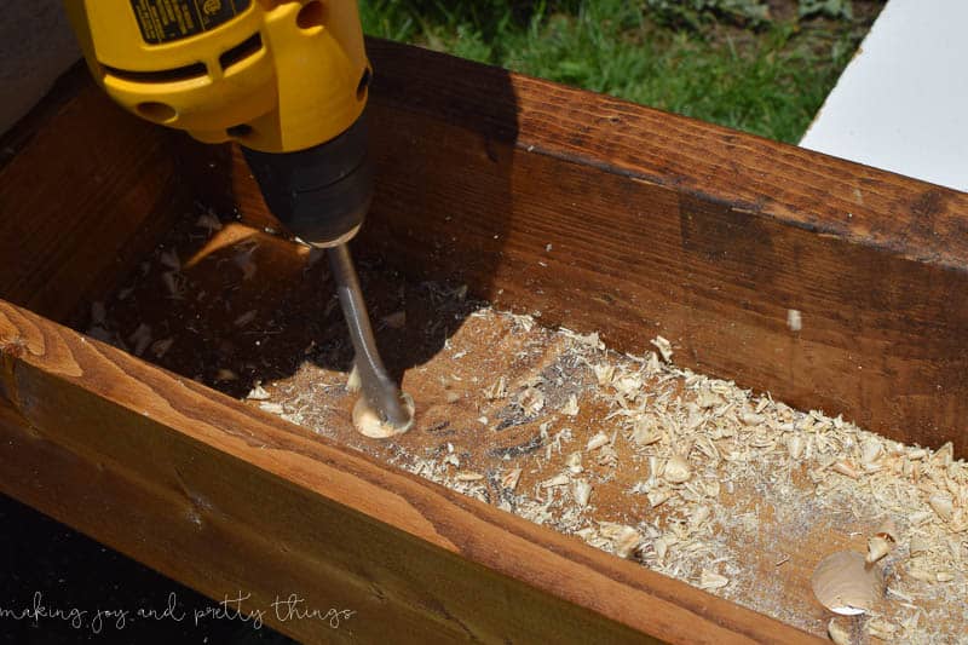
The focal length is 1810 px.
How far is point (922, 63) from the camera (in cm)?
88.2
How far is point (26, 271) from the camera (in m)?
0.809
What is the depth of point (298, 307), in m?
0.865
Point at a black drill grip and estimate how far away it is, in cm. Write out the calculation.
Position in the image: (318, 185)
Opposite edges: (264, 197), (372, 173)
Apparent span = √((372 − 264)² + (197 − 173)²) = 111 px
Physical span ≈ 4.3 cm
Depth = focal length × physical span ÷ apparent span = 1810 × 4.3 ÷ 111 = 70.1 cm
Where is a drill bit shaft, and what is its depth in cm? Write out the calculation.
Position in the image: (366, 341)
Opposite edges: (334, 247), (397, 426)
Apparent span = √((397 − 334)² + (426 − 247)²) = 190 px
Physical span ≈ 8.4 cm
Depth = focal length × physical span ÷ apparent span = 1810 × 8.4 ÷ 190 = 80.0 cm
